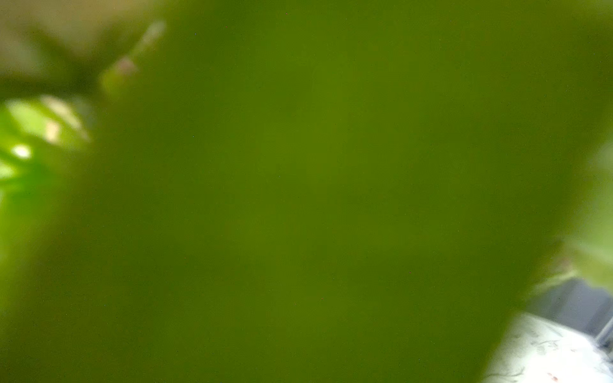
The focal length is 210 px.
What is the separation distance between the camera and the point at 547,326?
1.388 feet

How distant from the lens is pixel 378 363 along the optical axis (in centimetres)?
5.9

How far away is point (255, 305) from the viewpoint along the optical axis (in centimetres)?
5.7

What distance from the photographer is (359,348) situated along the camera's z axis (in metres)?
0.058

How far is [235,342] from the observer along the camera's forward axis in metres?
0.057

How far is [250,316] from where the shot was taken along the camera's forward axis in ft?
0.187

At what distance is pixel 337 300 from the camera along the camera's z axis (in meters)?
0.058

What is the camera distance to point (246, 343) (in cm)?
5.7
